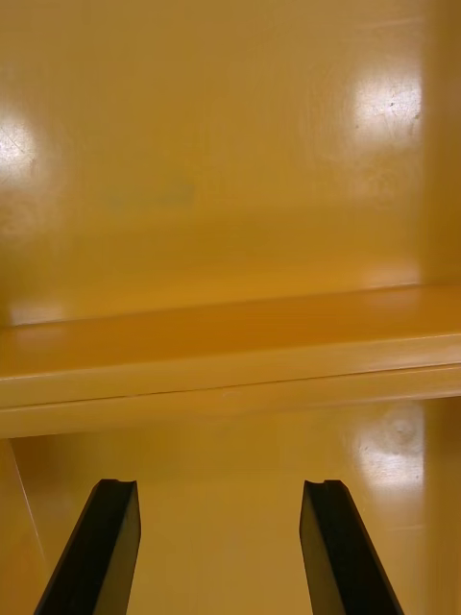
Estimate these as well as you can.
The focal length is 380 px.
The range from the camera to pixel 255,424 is 246 millimetres.
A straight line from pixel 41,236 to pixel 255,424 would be 173 millimetres long.
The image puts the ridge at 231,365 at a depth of 165 millimetres.
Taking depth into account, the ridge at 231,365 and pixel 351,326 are 61 millimetres apart.
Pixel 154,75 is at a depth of 192 millimetres.
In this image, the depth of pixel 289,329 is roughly 184 millimetres.
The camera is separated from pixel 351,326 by 179 millimetres.
